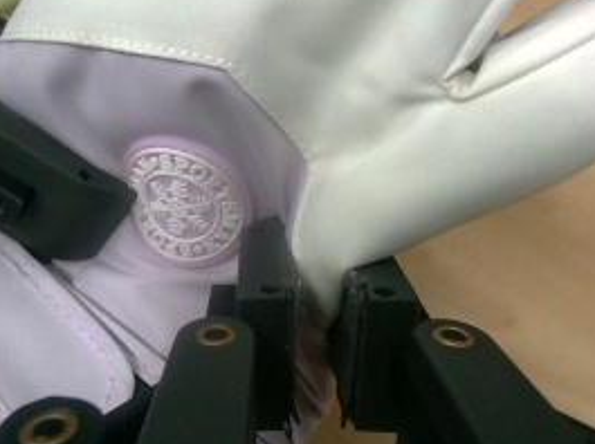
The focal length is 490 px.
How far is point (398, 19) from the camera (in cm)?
7.4
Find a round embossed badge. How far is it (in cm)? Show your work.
Pixel: (189, 211)
Edges: (181, 143), (198, 265)
Apparent size = sqrt((198 - 181)**2 + (265 - 143)**2) = 123 px
Real size ~ 2.4 cm
Distance = focal length * real size / apparent size = 490 * 2.4 / 123 = 9.6 cm
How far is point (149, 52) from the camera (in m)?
0.081
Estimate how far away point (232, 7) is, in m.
0.076
